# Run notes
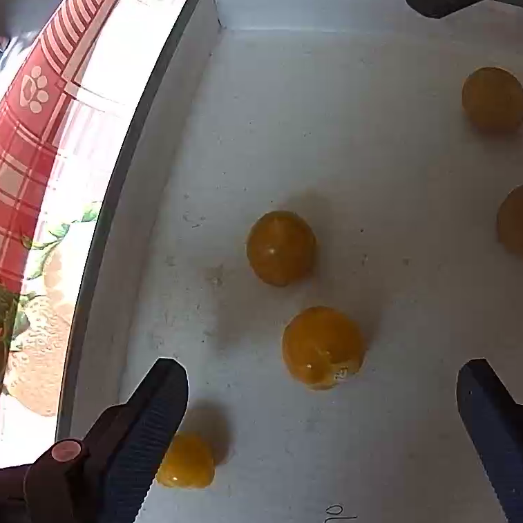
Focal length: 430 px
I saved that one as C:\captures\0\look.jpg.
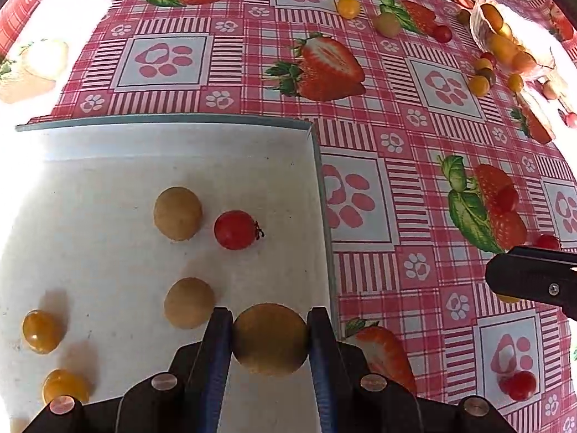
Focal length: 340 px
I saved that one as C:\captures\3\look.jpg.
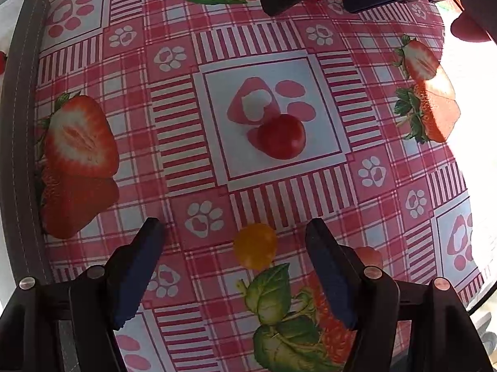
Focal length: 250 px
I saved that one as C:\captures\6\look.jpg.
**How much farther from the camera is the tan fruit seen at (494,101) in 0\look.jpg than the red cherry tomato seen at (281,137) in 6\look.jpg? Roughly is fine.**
0.03 m

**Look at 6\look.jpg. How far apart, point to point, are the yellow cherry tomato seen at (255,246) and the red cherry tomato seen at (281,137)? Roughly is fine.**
0.05 m

